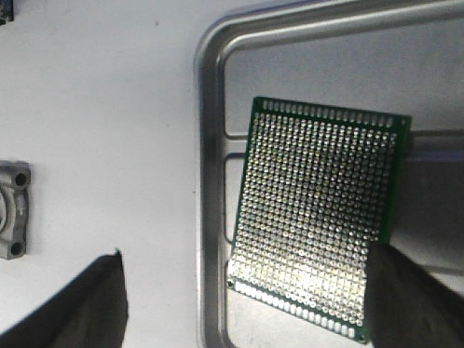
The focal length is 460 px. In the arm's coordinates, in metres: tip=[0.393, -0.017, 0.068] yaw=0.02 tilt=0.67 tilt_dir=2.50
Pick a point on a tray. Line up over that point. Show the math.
Tray: pixel (438, 48)
Going straight down, the gripper lands at: (333, 249)
Gap right in the picture ~ 0.037 m
Gap up in the picture ~ 0.066 m
Picture right, in the arm's axes = (cos(yaw), sin(yaw)) = (cos(0.02), sin(0.02)) = (1.000, 0.020)
Picture up, in the arm's axes = (-sin(yaw), cos(yaw)) = (-0.020, 1.000)
Move = gap right * picture right + gap up * picture up = 0.037 * (1.000, 0.020) + 0.066 * (-0.020, 1.000) = (0.036, 0.067) m
New position = tip + move = (0.393, -0.017) + (0.036, 0.067) = (0.429, 0.050) m
Length of the move = sqrt(0.036**2 + 0.067**2) = 0.076 m
Lined up to begin with (within 0.02 m)? 0.076 >= 0.02, so no
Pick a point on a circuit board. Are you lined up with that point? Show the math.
Circuit board: pixel (322, 169)
Going straight down, the gripper lands at: (333, 249)
Gap right in the picture ~ -0.002 m
Gap up in the picture ~ 0.029 m
Picture right, in the arm's axes = (cos(yaw), sin(yaw)) = (cos(0.02), sin(0.02)) = (1.000, 0.020)
Picture up, in the arm's axes = (-sin(yaw), cos(yaw)) = (-0.020, 1.000)
Move = gap right * picture right + gap up * picture up = -0.002 * (1.000, 0.020) + 0.029 * (-0.020, 1.000) = (-0.003, 0.029) m
New position = tip + move = (0.393, -0.017) + (-0.003, 0.029) = (0.390, 0.012) m
Length of the move = sqrt((-0.003)**2 + 0.029**2) = 0.029 m
Lined up (within 0.02 m)? 0.029 >= 0.02, so no
